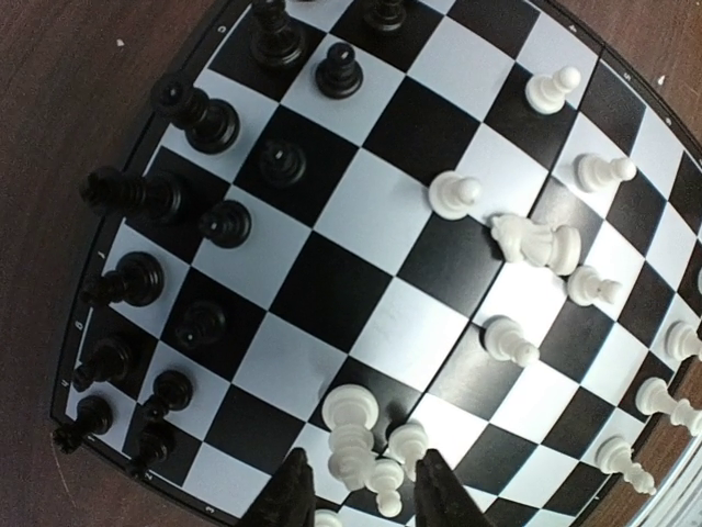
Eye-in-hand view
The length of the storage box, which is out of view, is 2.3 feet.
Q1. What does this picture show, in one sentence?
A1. It shows a chess game set up on a checkered board, viewed from above by a camera near a gripper.

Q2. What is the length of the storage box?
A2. The storage box is 2.3 feet long.

Q3. need distance the spot at pixel (294, 107) to the board at (329, 288)
A rough figure will do.
A3. approx. 62 mm

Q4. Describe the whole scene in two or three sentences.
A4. A chessboard with black and white squares sits on a dark brown wooden surface, seen from above through a lens that makes its edges look curved. Black pieces stand mostly along the left side, while white pieces are spread over the middle and right. Two dark gripper fingers reach in from the bottom of the view.

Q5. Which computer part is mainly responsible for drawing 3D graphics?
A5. The graphics card (GPU)

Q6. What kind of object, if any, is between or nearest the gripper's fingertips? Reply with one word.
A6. Pawn

